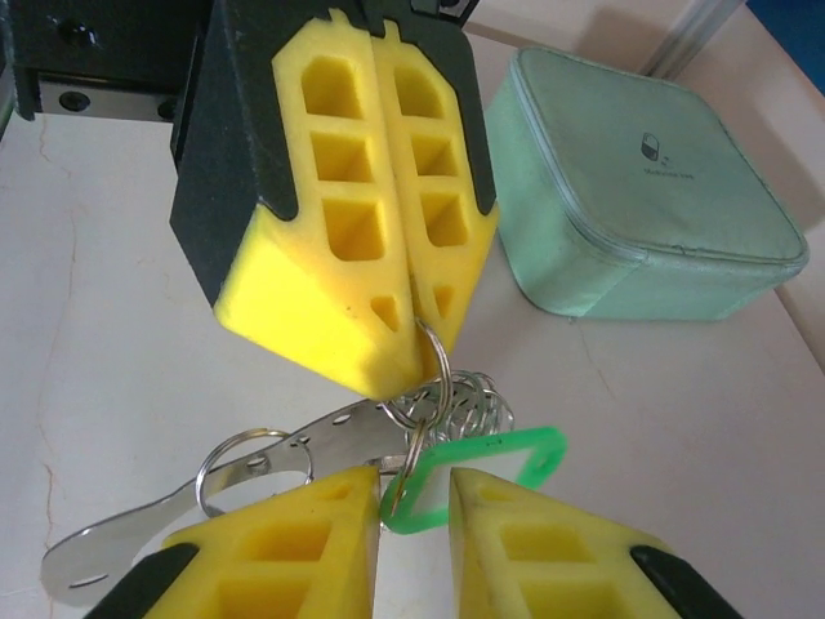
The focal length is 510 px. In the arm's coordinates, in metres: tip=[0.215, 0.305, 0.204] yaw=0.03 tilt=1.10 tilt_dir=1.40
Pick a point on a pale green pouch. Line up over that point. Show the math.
Pale green pouch: at (645, 194)
Where the gripper would land: (267, 586)
Gap right in the image ≈ 0.227 m
Gap up in the image ≈ 0.267 m
Image right, in the arm's axes = (cos(yaw), sin(yaw)) = (cos(0.03), sin(0.03)) = (1.000, 0.030)
Image up, in the arm's axes = (-sin(yaw), cos(yaw)) = (-0.030, 1.000)
Move = gap right × image right + gap up × image up = 0.227 × (1.000, 0.030) + 0.267 × (-0.030, 1.000) = (0.219, 0.274) m
New position = tip + move = (0.215, 0.305) + (0.219, 0.274) = (0.434, 0.579) m
Length of the move = √(0.219² + 0.274²) = 0.351 m
Lined up before moving (within 0.02 m)? 0.351 ≥ 0.02, so no
